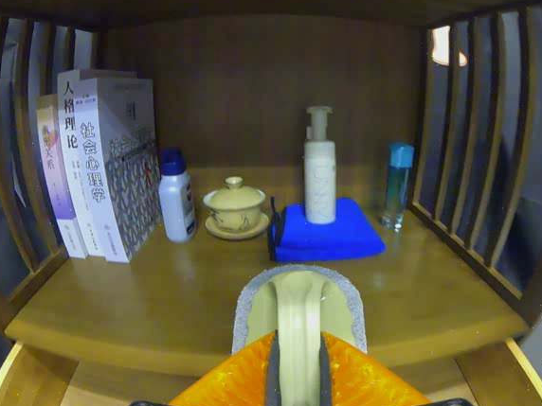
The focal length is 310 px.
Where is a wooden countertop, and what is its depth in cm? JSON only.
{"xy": [138, 305], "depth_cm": 26.5}
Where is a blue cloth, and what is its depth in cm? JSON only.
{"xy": [347, 238], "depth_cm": 37.4}
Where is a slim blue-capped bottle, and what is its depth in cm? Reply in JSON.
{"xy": [398, 182], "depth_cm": 41.5}
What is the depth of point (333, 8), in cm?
34.9
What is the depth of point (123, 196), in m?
0.328
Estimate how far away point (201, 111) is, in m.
0.431
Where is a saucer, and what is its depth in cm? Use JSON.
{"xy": [237, 236], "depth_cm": 38.8}
